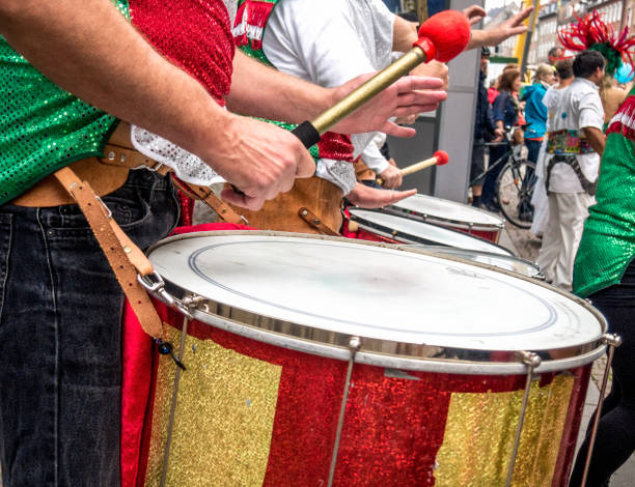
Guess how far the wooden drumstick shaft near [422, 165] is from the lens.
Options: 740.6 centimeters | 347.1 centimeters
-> 347.1 centimeters
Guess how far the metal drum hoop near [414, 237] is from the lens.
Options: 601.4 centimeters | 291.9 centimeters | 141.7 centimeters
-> 291.9 centimeters
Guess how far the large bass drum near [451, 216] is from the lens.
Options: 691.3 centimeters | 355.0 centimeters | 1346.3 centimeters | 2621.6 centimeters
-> 355.0 centimeters
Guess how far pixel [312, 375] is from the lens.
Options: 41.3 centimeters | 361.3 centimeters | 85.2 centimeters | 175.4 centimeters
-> 175.4 centimeters
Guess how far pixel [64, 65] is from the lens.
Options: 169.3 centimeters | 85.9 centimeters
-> 169.3 centimeters
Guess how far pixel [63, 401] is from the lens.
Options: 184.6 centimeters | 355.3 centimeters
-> 184.6 centimeters
